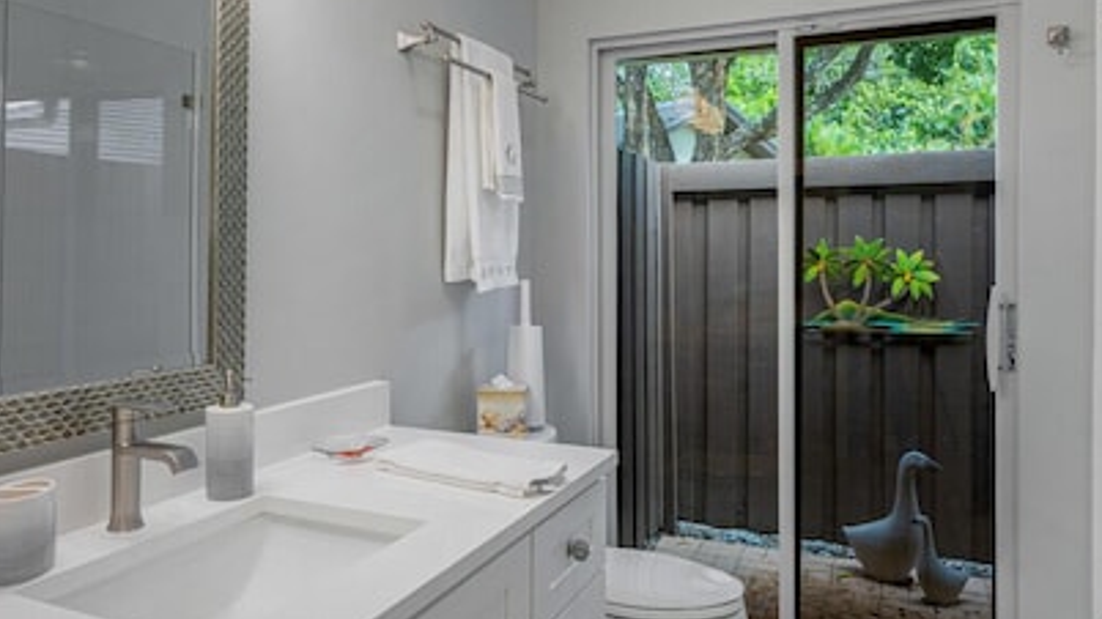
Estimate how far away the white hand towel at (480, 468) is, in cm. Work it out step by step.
Opposite edges: (376, 452), (565, 480)
Actual size ≈ 33.8 cm
Apparent size = √((565 - 376)² + (480 - 452)²) = 191 px
Focal length ≈ 870 px
Depth = focal length · actual size / apparent size = 870 · 33.8 / 191 = 154.0 cm
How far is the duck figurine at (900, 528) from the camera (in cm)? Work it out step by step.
Opposite edges: (910, 450), (882, 583)
Actual size ≈ 39.2 cm
Apparent size = √((910 - 882)² + (583 - 450)²) = 136 px
Depth = focal length · actual size / apparent size = 870 · 39.2 / 136 = 250.8 cm
